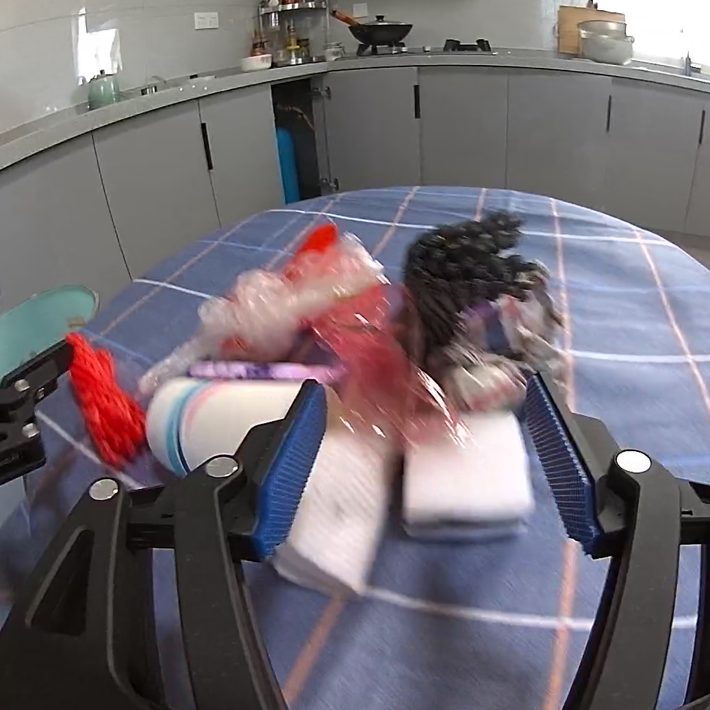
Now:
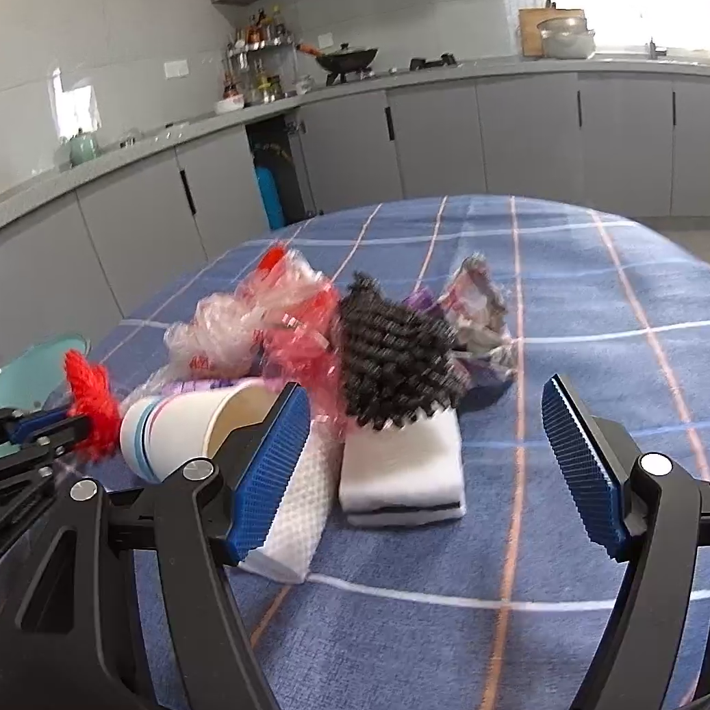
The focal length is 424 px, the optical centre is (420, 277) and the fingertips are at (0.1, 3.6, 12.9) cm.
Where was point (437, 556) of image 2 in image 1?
[498, 573]
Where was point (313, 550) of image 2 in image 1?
[371, 564]
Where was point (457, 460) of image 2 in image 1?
[519, 475]
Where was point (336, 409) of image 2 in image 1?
[394, 410]
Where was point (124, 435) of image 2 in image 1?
[153, 424]
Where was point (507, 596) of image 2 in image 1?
[566, 614]
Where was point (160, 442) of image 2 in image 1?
[198, 436]
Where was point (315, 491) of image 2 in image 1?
[371, 498]
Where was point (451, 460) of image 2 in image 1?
[514, 474]
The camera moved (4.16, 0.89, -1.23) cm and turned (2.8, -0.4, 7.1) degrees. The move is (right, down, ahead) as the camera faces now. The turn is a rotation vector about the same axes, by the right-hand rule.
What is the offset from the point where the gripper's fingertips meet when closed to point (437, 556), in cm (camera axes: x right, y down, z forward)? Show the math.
In image 1: (498, 573)
Lens distortion: too large to triangulate
Estimated depth ≈ 15.0 cm
Right of the camera ≈ 0.7 cm
Down from the camera ≈ 11.7 cm
Offset = (right, down, depth) − fingertips = (0.7, 11.7, 15.0) − (0.1, 3.6, 12.9) = (0.6, 8.1, 2.1) cm
Between the fingers? no
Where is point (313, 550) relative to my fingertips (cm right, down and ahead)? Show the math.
In image 1: (371, 564)
Lens distortion: too large to triangulate
Estimated depth ≈ 15.3 cm
Right of the camera ≈ -4.7 cm
Down from the camera ≈ 12.0 cm
Offset = (right, down, depth) − fingertips = (-4.7, 12.0, 15.3) − (0.1, 3.6, 12.9) = (-4.8, 8.4, 2.4) cm
Between the fingers? no
